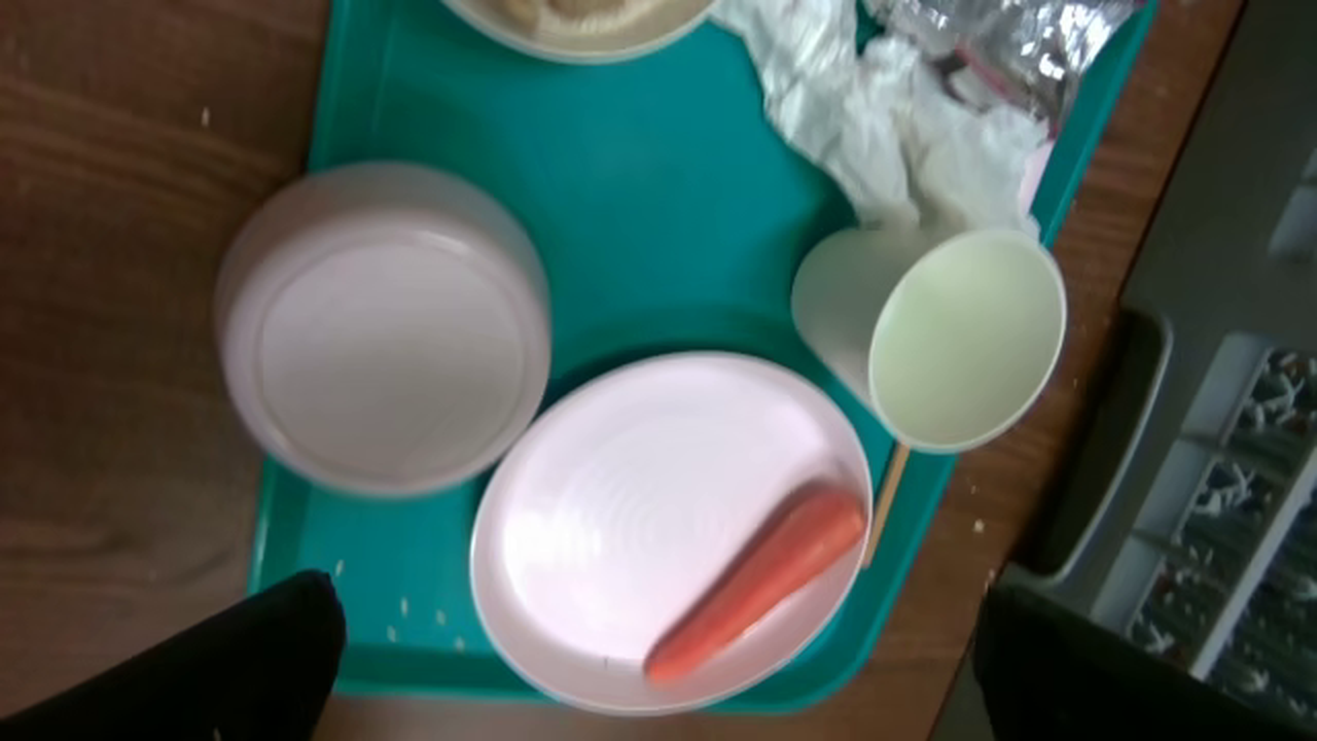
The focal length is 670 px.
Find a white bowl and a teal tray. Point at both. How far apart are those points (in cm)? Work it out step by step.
White bowl: pixel (381, 295), depth ≈ 19.9 cm
Teal tray: pixel (669, 204), depth ≈ 26.9 cm
Offset across the image ≈ 9.7 cm
Depth offset = 26.9 - 19.9 = 7.0 cm
Total distance = √(offset across the image² + depth offset²) = √(9.7² + 7.0²) = 12.0 cm
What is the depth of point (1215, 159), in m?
0.308
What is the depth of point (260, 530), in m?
0.261
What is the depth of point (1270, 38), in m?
0.294
